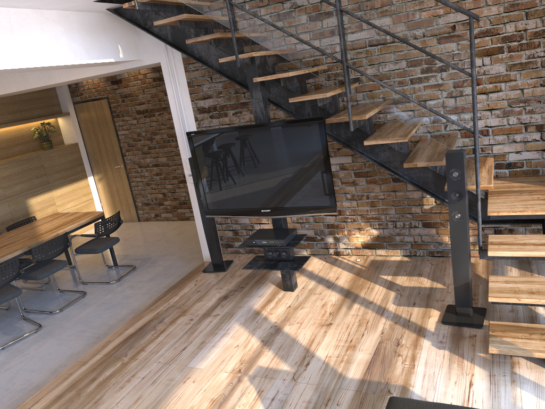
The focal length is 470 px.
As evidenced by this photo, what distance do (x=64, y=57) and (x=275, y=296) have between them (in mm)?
2775

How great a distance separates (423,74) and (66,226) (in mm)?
4349

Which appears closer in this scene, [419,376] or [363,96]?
[419,376]

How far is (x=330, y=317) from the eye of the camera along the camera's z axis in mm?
3660

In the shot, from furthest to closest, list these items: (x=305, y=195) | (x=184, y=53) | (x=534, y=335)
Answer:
(x=184, y=53)
(x=305, y=195)
(x=534, y=335)

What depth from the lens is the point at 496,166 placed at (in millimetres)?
3922

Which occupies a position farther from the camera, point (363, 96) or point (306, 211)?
point (306, 211)

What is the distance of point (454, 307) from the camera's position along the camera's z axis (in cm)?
348

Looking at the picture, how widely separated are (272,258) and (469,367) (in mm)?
1751

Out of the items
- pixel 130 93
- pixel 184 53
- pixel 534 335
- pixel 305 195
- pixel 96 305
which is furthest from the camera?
pixel 130 93

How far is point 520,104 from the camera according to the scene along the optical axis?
3708 millimetres

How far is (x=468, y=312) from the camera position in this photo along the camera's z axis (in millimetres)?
3291

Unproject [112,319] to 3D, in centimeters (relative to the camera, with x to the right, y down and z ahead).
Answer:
(-159, 107, 469)

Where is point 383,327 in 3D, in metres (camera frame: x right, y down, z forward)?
(0.80, 0.83, 3.41)

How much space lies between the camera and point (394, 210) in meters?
4.40

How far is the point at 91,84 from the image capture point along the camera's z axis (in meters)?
7.60

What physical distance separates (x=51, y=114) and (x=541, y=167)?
7.07 meters

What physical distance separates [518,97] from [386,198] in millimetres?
1360

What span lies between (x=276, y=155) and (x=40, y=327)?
9.99ft

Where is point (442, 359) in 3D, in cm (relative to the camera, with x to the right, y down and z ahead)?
(106, 92, 295)

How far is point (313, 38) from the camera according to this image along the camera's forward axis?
10.6 feet

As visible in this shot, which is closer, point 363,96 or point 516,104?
point 363,96

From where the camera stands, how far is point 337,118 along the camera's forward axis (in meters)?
3.41
